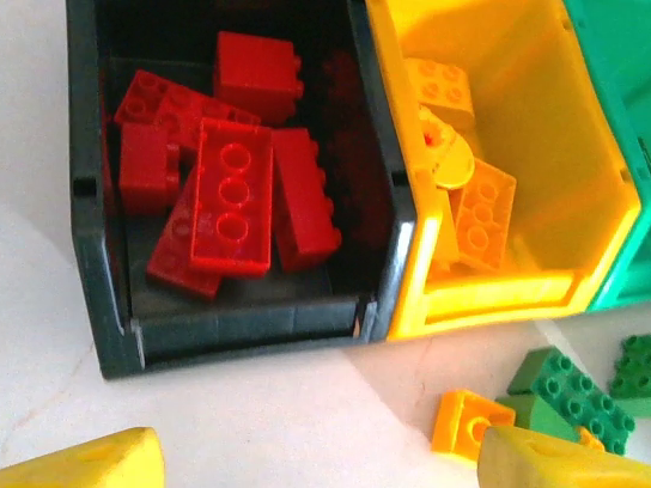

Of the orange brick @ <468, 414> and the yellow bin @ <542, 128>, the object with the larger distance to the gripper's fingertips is the yellow bin.
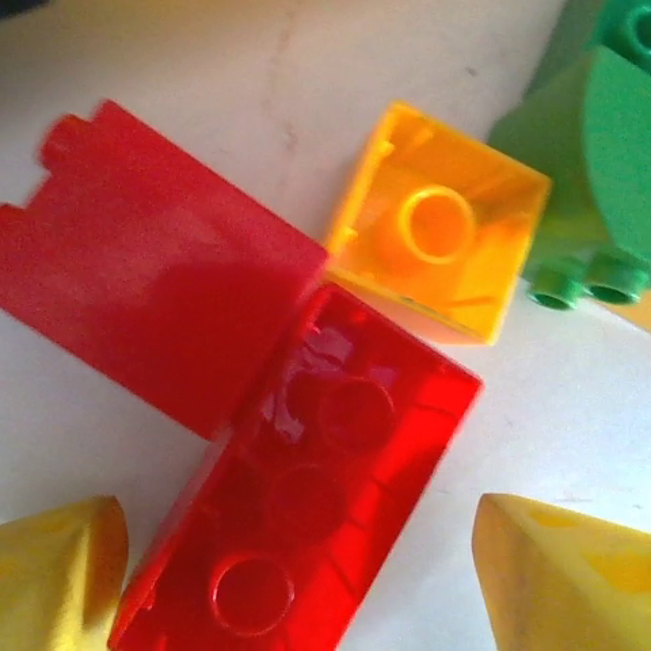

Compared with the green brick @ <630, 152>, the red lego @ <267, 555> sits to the left in the photo.
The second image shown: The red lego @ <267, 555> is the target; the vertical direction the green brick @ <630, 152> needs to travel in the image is down.
